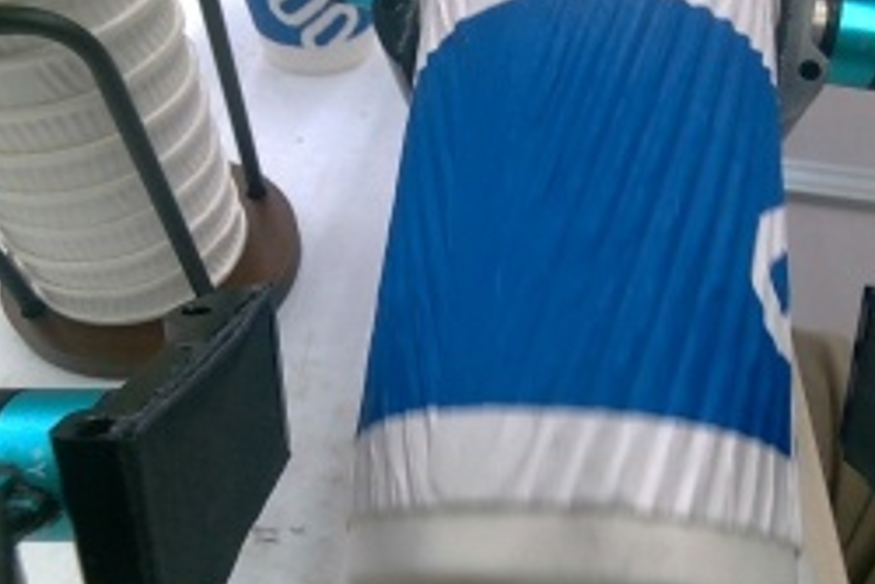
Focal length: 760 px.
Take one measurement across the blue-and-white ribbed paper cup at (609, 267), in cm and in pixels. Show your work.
Real span ≈ 4.6 cm
Edge pixels: (386, 267), (785, 267)
Span in the image = 785 - 386 = 399 px
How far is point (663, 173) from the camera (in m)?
0.08
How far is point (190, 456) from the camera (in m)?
0.08
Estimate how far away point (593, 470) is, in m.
0.07
